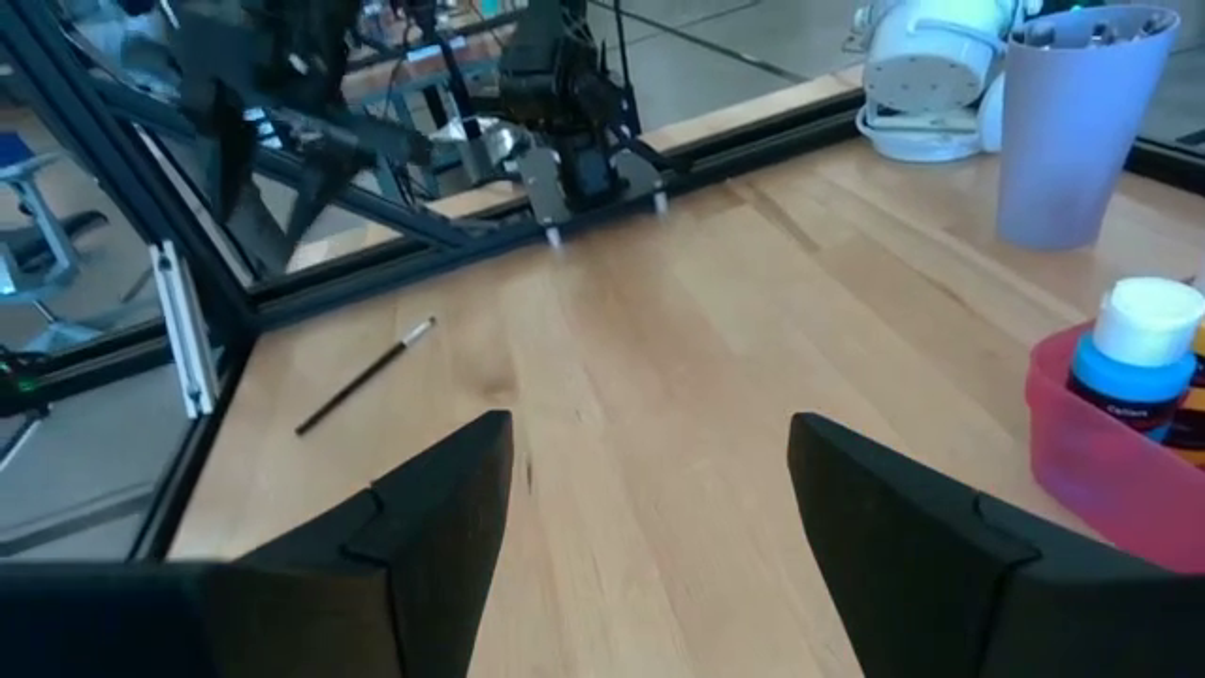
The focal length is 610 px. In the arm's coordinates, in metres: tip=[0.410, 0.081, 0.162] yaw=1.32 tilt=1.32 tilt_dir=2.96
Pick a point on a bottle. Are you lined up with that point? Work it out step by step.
Bottle: pixel (1132, 360)
Where the gripper would land if lowered straight down: below the picture
Gap right in the picture ≈ 0.161 m
Gap up in the picture ≈ 0.094 m
Picture right, in the arm's axes = (cos(yaw), sin(yaw)) = (cos(1.32), sin(1.32)) = (0.248, 0.969)
Picture up, in the arm's axes = (-sin(yaw), cos(yaw)) = (-0.969, 0.248)
Move = gap right × picture right + gap up × picture up = 0.161 × (0.248, 0.969) + 0.094 × (-0.969, 0.248) = (-0.051, 0.179) m
New position = tip + move = (0.410, 0.081) + (-0.051, 0.179) = (0.359, 0.260) m
Distance to move = √((-0.051)² + 0.179²) = 0.186 m
Lined up (within 0.02 m)? 0.186 ≥ 0.02, so no
